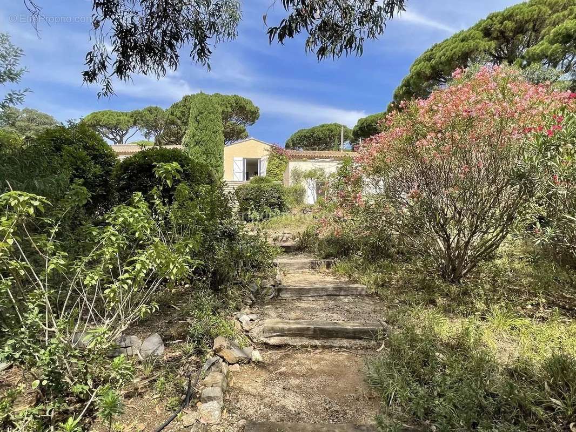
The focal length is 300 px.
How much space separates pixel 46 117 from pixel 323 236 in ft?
47.6

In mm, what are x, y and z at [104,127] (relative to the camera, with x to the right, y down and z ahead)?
(-17666, -8483, 29203)

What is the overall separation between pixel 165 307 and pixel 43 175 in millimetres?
1770

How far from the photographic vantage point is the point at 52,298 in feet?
7.22

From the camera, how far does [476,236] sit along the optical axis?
3822 millimetres

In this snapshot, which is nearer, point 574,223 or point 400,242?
point 574,223

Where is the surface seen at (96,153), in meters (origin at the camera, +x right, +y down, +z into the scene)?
(-3.05, -1.00, 4.86)

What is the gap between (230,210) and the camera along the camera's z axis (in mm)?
4277

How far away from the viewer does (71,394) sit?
1.96 metres

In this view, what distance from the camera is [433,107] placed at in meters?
4.39

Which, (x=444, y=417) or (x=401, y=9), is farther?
(x=401, y=9)

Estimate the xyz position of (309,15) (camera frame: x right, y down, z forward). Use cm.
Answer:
(19, -179, 271)

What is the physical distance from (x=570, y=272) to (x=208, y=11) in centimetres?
509

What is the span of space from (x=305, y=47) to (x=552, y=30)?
1394 centimetres

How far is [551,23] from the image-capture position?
11938 millimetres

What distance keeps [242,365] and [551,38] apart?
1565 cm

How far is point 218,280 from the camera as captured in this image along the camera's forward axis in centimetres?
371

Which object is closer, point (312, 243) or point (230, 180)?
point (312, 243)

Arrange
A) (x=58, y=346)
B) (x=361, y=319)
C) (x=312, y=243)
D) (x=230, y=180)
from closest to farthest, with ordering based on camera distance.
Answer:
(x=58, y=346) < (x=361, y=319) < (x=312, y=243) < (x=230, y=180)

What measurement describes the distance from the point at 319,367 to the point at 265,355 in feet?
1.71

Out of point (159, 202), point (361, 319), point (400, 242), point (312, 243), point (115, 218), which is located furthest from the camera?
point (312, 243)

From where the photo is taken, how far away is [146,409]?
197cm

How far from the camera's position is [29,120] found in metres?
7.30
